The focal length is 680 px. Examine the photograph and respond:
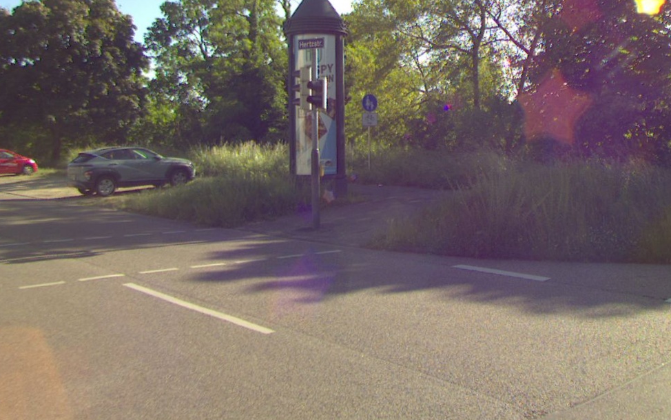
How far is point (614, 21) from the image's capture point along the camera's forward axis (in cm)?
2106

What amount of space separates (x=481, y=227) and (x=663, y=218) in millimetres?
2754

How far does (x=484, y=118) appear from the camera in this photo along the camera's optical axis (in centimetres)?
2516

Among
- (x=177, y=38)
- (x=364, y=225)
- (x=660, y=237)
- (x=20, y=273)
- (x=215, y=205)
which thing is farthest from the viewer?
(x=177, y=38)

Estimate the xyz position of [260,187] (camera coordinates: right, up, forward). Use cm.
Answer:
(-164, 50, 1543)

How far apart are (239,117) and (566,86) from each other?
19369 mm

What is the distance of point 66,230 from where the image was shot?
13193mm

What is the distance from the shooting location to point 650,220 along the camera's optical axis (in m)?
9.81

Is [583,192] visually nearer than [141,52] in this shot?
Yes

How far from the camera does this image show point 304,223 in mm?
13557

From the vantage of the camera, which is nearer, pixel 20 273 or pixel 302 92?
pixel 20 273

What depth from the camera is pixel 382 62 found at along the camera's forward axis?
25.1 meters

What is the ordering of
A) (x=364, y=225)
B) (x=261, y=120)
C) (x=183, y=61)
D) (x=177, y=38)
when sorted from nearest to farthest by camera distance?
(x=364, y=225)
(x=261, y=120)
(x=183, y=61)
(x=177, y=38)

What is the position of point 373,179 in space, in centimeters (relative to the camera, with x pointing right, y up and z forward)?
(122, 93, 2161)

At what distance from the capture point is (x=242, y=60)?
35360mm

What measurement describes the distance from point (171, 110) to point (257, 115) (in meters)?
21.9

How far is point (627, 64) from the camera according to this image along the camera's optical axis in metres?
26.2

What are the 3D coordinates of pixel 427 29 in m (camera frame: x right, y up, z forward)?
(3.64, 6.85, 26.33)

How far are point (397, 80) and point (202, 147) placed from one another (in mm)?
11298

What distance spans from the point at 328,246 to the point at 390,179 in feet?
34.3

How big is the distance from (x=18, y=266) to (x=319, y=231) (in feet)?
17.0

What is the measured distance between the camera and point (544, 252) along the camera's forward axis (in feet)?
32.3

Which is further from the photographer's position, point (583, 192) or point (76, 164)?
point (76, 164)
